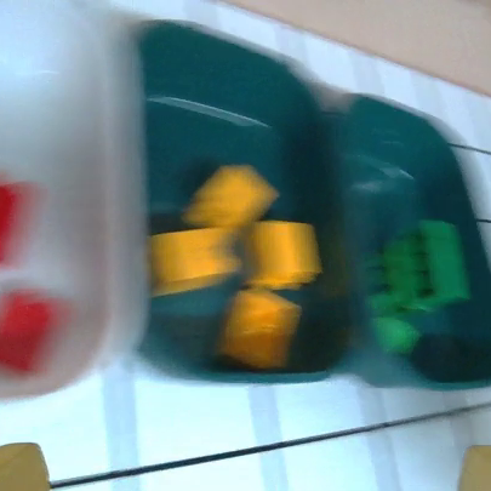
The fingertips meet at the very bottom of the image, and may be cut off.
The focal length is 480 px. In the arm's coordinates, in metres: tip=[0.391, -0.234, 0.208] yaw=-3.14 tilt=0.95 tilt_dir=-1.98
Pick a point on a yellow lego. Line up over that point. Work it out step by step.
Yellow lego: pixel (263, 320)
Spot straight below the gripper: (66, 479)
Error right in the picture ≈ 0.113 m
Error up in the picture ≈ 0.104 m
Picture right, in the arm's axes = (cos(yaw), sin(yaw)) = (cos(-3.14), sin(-3.14)) = (-1.000, -0.002)
Picture up, in the arm's axes = (-sin(yaw), cos(yaw)) = (0.002, -1.000)
Move = error right × picture right + error up × picture up = 0.113 × (-1.000, -0.002) + 0.104 × (0.002, -1.000) = (-0.113, -0.104) m
Target = tip + move = (0.391, -0.234) + (-0.113, -0.104) = (0.278, -0.338) m
Distance to move = √((-0.113)² + (-0.104)²) = 0.154 m
Lined up before moving (within 0.02 m)? 0.154 ≥ 0.02, so no
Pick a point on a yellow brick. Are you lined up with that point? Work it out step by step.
Yellow brick: pixel (285, 251)
Spot straight below the gripper: (66, 479)
Error right in the picture ≈ 0.122 m
Error up in the picture ≈ 0.153 m
Picture right, in the arm's axes = (cos(yaw), sin(yaw)) = (cos(-3.14), sin(-3.14)) = (-1.000, -0.002)
Picture up, in the arm's axes = (-sin(yaw), cos(yaw)) = (0.002, -1.000)
Move = error right × picture right + error up × picture up = 0.122 × (-1.000, -0.002) + 0.153 × (0.002, -1.000) = (-0.122, -0.153) m
Target = tip + move = (0.391, -0.234) + (-0.122, -0.153) = (0.269, -0.387) m
Distance to move = √((-0.122)² + (-0.153)²) = 0.196 m
Lined up (within 0.02 m)? 0.196 ≥ 0.02, so no
